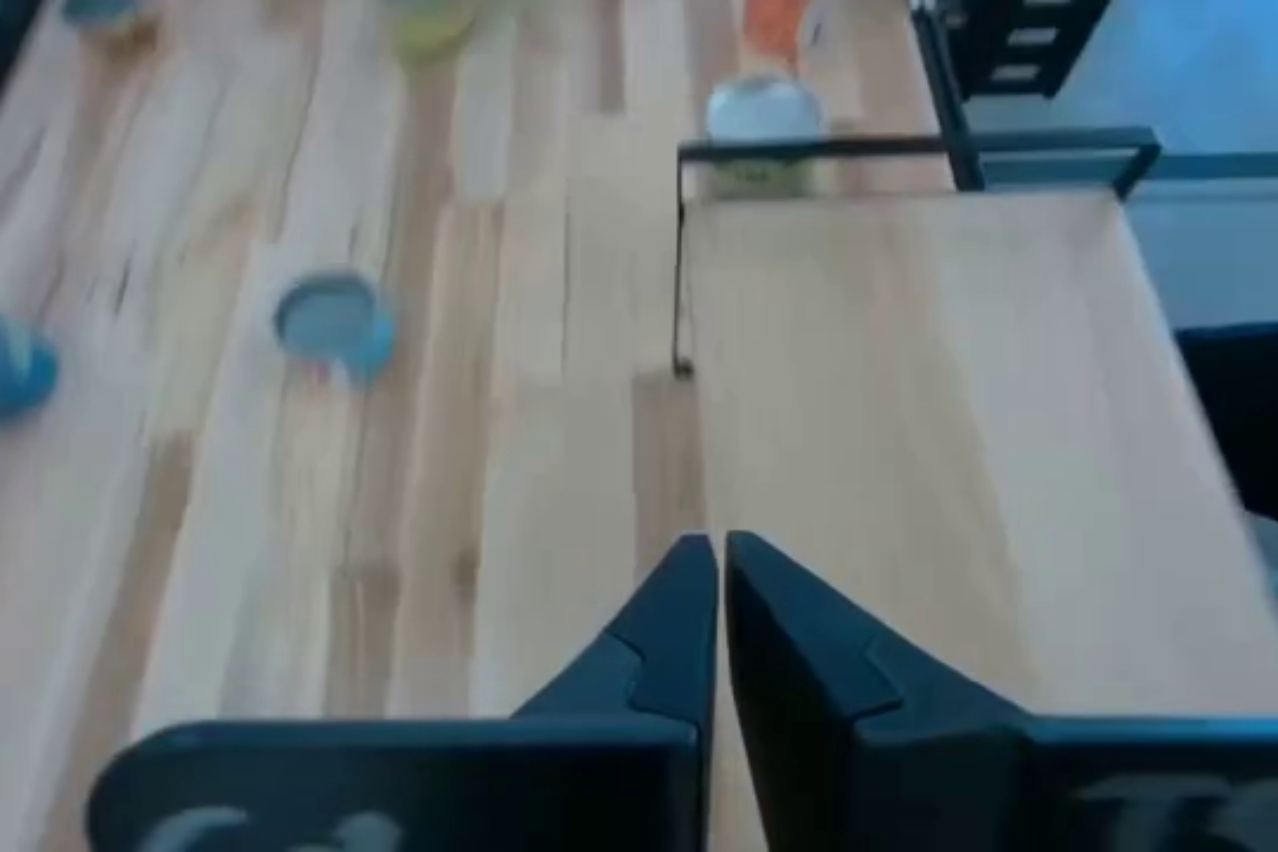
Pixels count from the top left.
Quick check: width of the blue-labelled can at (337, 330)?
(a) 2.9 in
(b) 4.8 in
(a) 2.9 in
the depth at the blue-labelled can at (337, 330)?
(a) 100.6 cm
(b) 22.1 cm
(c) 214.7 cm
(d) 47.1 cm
(d) 47.1 cm
